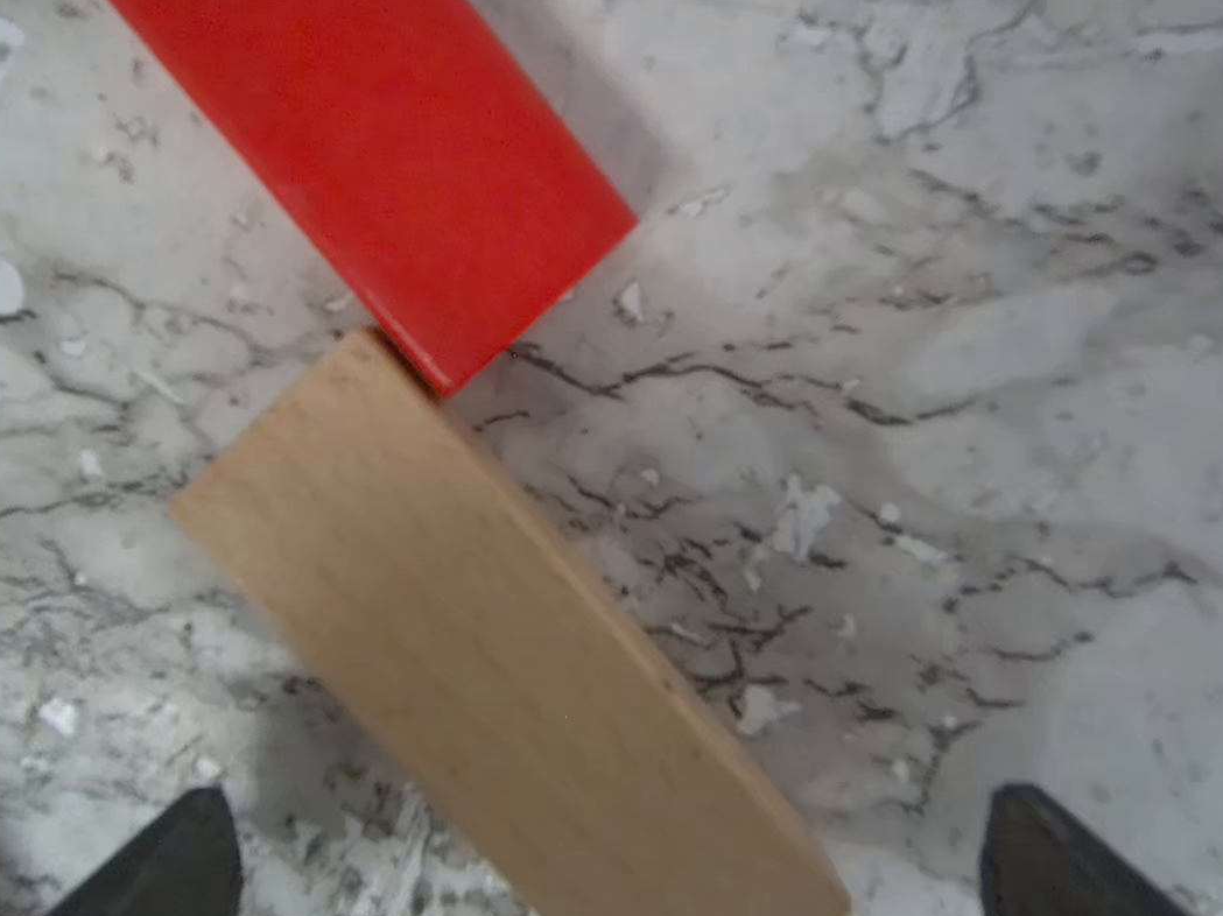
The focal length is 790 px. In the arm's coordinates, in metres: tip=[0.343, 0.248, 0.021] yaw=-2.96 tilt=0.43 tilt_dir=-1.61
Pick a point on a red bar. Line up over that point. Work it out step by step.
Red bar: pixel (349, 62)
Where the gripper would land: (594, 842)
Error right in the picture: about -0.027 m
Error up in the picture: about 0.084 m
Picture right, in the arm's axes = (cos(yaw), sin(yaw)) = (cos(-2.96), sin(-2.96)) = (-0.984, -0.181)
Picture up, in the arm's axes = (-sin(yaw), cos(yaw)) = (0.181, -0.984)
Move = error right * picture right + error up * picture up = -0.027 * (-0.984, -0.181) + 0.084 * (0.181, -0.984) = (0.042, -0.078) m
Target = tip + move = (0.343, 0.248) + (0.042, -0.078) = (0.385, 0.170) m
Length of the move = sqrt(0.042^2 + (-0.078)^2) = 0.089 m
Lined up before the move (within 0.02 m)? 0.089 >= 0.02, so no
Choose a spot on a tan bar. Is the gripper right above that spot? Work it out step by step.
Tan bar: pixel (506, 669)
Where the gripper would land: (594, 842)
Error right in the picture: about -0.010 m
Error up in the picture: about 0.022 m
Picture right, in the arm's axes = (cos(yaw), sin(yaw)) = (cos(-2.96), sin(-2.96)) = (-0.984, -0.181)
Picture up, in the arm's axes = (-sin(yaw), cos(yaw)) = (0.181, -0.984)
Move = error right * picture right + error up * picture up = -0.010 * (-0.984, -0.181) + 0.022 * (0.181, -0.984) = (0.014, -0.020) m
Target = tip + move = (0.343, 0.248) + (0.014, -0.020) = (0.357, 0.228) m
Length of the move = sqrt(0.014^2 + (-0.020)^2) = 0.024 m
Lined up (within 0.02 m)? 0.024 >= 0.02, so no
